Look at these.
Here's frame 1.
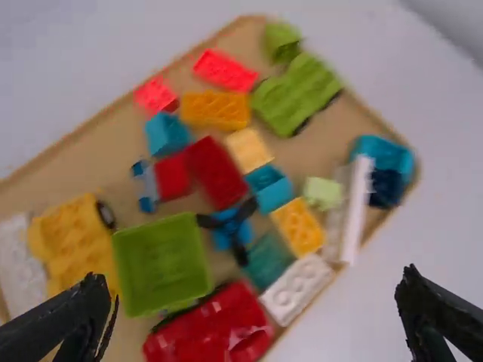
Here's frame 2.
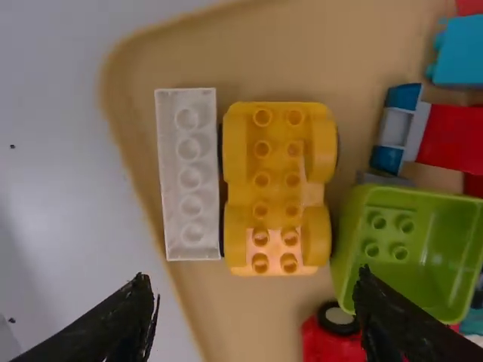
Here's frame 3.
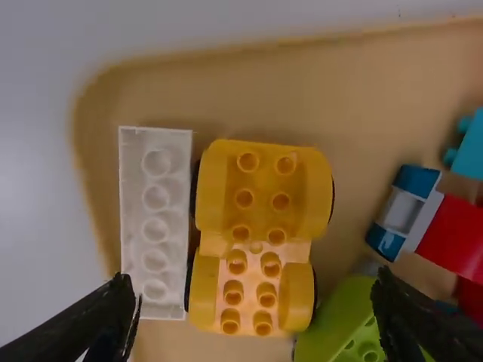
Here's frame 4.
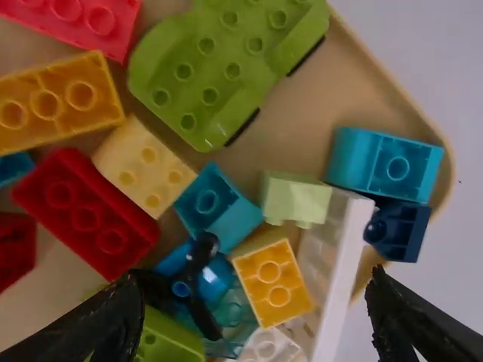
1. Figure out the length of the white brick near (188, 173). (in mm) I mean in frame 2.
96
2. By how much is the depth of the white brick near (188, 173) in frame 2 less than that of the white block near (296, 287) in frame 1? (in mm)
94
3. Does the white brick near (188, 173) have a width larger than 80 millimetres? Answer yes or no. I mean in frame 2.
no
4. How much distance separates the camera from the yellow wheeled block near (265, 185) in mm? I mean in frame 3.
128
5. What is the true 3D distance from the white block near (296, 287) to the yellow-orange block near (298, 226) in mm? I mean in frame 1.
53
